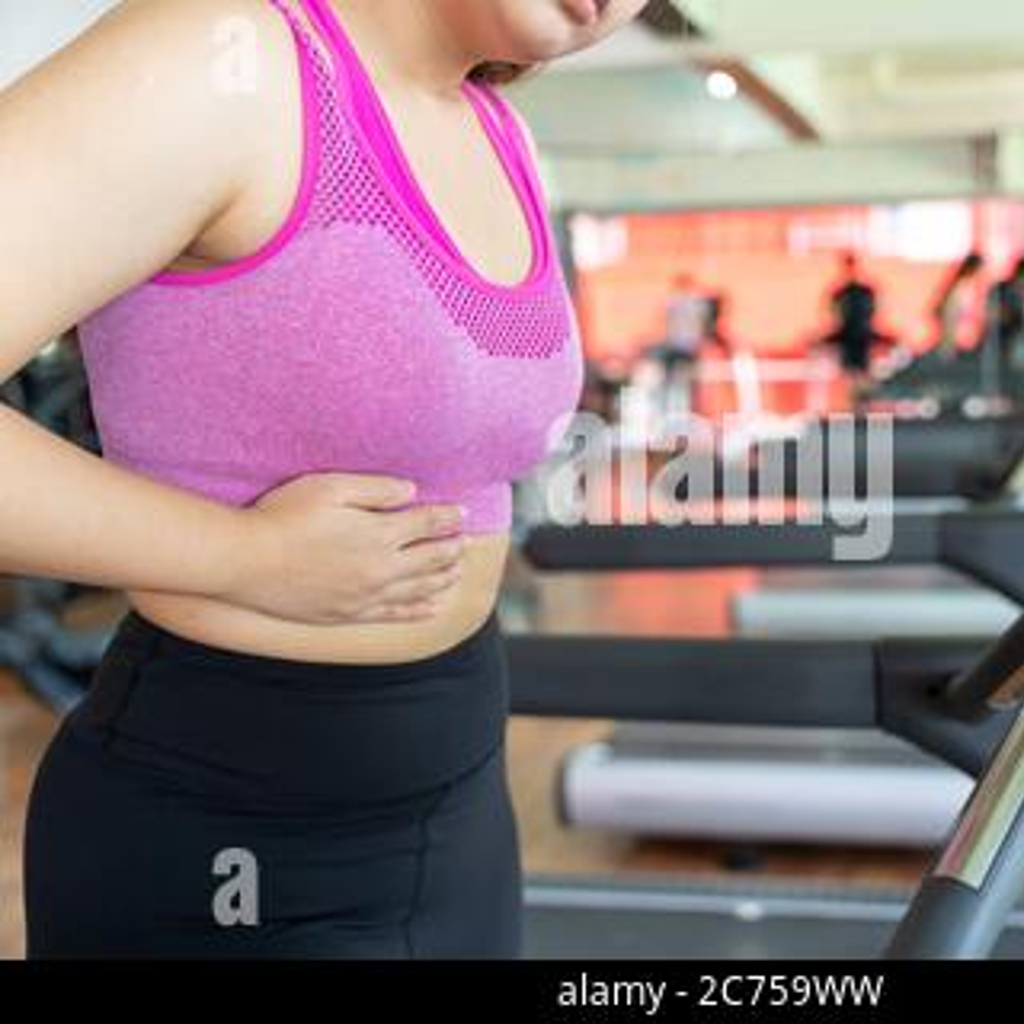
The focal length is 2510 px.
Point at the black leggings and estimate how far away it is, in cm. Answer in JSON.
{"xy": [276, 808], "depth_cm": 173.6}
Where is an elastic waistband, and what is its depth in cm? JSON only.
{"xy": [296, 718], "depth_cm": 172.0}
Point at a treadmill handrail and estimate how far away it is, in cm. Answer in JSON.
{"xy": [801, 542], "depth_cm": 374.0}
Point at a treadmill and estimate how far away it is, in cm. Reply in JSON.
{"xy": [955, 542], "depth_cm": 355.7}
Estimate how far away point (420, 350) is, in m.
1.670
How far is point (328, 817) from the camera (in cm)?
175.0
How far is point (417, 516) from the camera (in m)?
1.701
